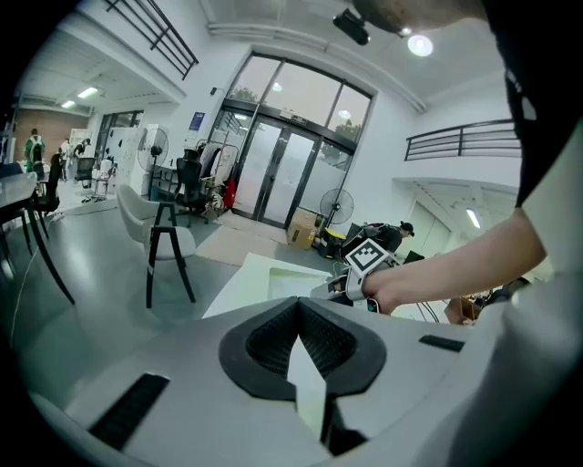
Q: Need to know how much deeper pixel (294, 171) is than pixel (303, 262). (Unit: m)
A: 0.83 m
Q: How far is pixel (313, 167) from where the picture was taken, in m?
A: 3.08 m
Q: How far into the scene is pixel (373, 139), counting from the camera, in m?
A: 2.72 m
